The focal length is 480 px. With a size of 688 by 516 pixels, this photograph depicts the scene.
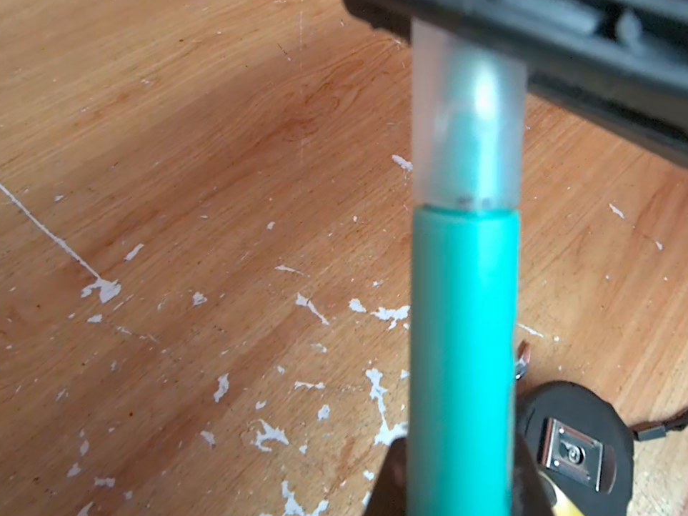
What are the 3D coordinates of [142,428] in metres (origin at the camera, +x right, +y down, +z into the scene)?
(-0.086, 0.069, 0.254)

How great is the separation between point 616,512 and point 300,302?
175 mm

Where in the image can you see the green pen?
(462, 369)

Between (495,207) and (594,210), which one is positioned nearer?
(495,207)

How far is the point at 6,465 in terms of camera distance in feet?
0.824

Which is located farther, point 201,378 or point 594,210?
point 594,210

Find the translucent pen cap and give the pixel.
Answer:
[466,131]

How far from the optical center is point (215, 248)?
286 mm

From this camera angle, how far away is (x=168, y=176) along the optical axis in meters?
0.302

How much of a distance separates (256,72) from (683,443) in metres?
0.331

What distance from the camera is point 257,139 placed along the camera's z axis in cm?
31.1

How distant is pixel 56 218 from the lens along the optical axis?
293 mm

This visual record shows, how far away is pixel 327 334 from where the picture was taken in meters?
0.266

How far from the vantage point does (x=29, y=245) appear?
28.8 centimetres

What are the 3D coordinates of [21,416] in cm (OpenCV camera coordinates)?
(-13.5, 6.1, 25.8)

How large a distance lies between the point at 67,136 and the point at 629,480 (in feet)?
1.122

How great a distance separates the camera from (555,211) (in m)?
0.291

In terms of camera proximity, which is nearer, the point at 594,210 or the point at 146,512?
the point at 146,512

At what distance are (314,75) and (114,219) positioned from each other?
14.4cm
